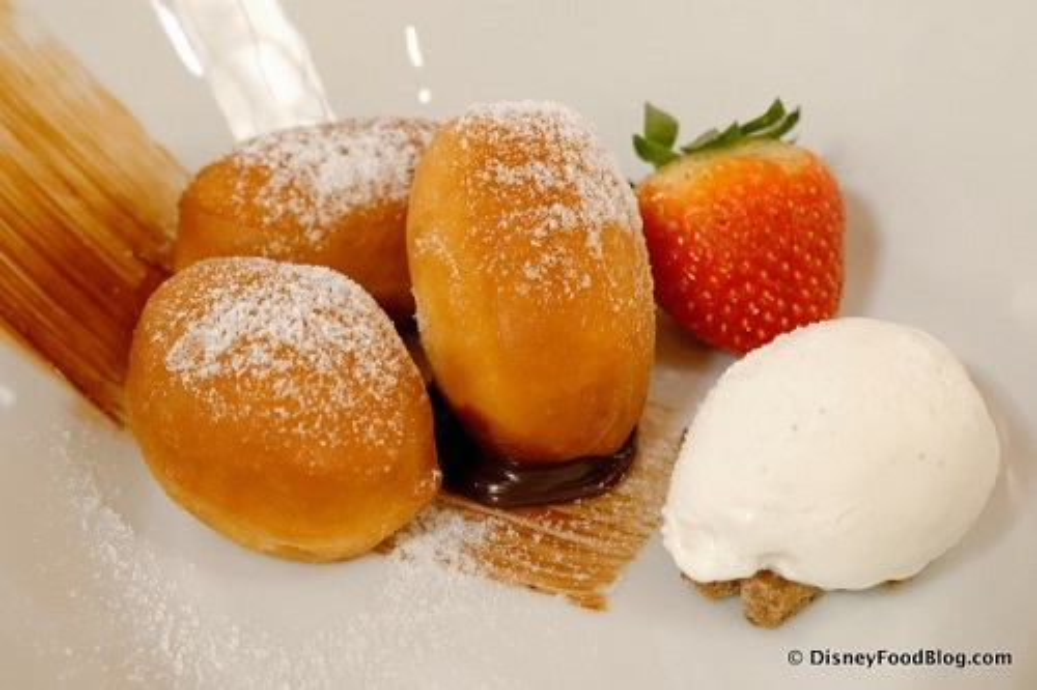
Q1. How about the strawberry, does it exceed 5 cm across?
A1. No.

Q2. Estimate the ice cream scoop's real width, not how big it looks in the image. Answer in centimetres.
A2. It's about 4.0 cm across.

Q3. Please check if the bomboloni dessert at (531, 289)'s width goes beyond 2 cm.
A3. Yes.

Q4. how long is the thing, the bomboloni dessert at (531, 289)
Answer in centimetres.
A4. I'd say 6.3 cm.

